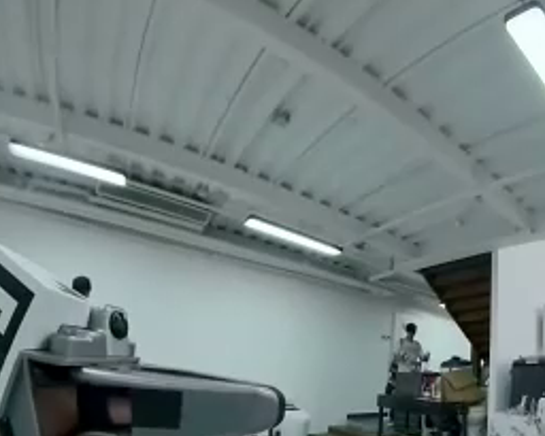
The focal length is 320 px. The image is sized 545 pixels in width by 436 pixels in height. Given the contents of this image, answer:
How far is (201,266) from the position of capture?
5.17m

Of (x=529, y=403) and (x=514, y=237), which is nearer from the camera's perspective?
(x=529, y=403)

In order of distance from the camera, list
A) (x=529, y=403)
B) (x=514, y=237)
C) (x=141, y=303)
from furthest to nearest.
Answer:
(x=141, y=303) > (x=514, y=237) > (x=529, y=403)

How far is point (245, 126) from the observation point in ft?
10.14

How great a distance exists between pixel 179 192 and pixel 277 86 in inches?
92.73

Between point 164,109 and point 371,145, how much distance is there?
180.8 cm

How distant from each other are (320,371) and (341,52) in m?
4.67

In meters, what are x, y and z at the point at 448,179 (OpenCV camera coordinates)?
(1.614, -0.456, 2.893)

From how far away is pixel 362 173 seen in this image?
324.5 cm

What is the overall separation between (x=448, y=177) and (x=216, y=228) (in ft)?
11.30

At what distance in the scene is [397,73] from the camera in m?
2.12

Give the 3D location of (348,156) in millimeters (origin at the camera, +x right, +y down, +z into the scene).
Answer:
(657, -585, 3079)

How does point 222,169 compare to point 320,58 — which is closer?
point 320,58

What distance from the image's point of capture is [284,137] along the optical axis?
3.11m

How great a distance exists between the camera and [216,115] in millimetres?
3057

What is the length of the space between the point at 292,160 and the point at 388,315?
390.4 cm

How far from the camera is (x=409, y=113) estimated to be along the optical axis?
2.27m

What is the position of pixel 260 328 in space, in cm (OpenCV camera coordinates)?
(-25.2, 167.3, 510.1)

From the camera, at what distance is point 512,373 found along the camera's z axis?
2.49 metres

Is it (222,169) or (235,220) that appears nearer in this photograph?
(222,169)

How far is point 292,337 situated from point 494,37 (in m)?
4.79

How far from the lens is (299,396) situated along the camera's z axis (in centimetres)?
485.5

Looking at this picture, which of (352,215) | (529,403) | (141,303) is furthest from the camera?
(141,303)
